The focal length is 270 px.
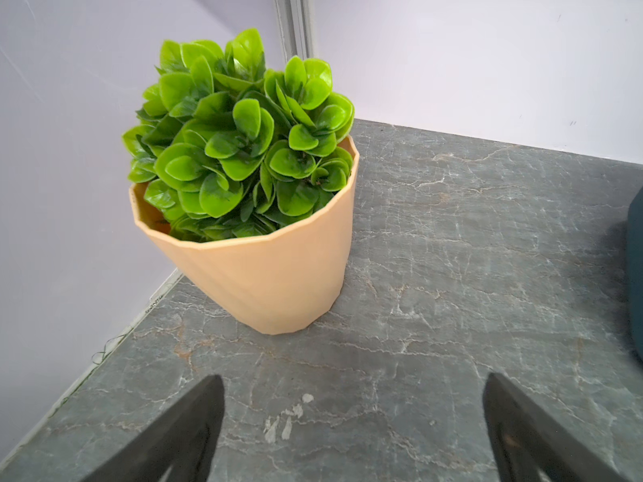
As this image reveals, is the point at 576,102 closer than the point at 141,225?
No

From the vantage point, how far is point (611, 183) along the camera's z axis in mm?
304

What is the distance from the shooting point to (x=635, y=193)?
11.37 inches

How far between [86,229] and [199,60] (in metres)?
0.177

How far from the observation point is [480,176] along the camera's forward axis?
33.5cm

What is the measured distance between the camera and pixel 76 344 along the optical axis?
0.748 feet

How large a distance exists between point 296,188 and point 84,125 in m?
0.188

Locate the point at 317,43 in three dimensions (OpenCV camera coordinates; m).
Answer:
(-0.004, -0.287, 0.418)

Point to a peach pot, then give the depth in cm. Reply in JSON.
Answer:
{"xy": [258, 267], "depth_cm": 14.4}

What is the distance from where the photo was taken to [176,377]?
8.66 inches

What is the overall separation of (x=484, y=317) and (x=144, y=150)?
26.2cm

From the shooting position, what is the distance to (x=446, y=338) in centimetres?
21.1

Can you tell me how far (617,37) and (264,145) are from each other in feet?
1.404

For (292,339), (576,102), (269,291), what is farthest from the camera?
(576,102)

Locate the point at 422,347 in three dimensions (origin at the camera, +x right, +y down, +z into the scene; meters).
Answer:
(0.081, 0.079, 0.209)

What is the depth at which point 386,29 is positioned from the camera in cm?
36.7

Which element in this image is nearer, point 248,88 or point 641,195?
point 248,88

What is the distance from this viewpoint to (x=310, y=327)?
232 mm
